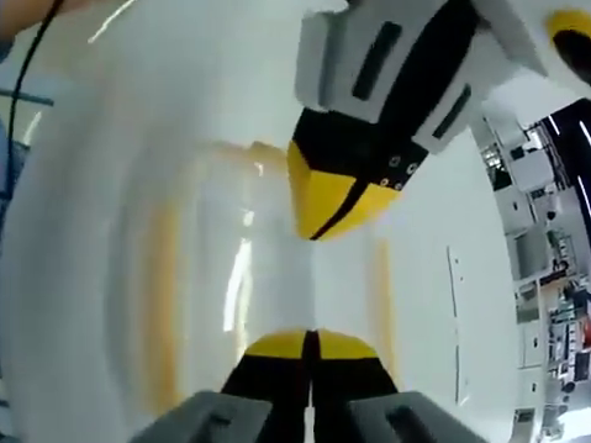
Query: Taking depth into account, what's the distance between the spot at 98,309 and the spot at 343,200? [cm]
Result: Looks like 16.8 cm.
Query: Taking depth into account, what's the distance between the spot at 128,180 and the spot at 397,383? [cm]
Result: Looks like 34.2 cm.
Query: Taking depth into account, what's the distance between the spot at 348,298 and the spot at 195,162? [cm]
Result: Looks like 19.1 cm.
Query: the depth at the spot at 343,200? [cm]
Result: I'd say 10.4 cm.
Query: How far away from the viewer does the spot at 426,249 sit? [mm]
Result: Its depth is about 359 mm.
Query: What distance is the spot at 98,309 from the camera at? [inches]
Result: Roughly 5.1 in.
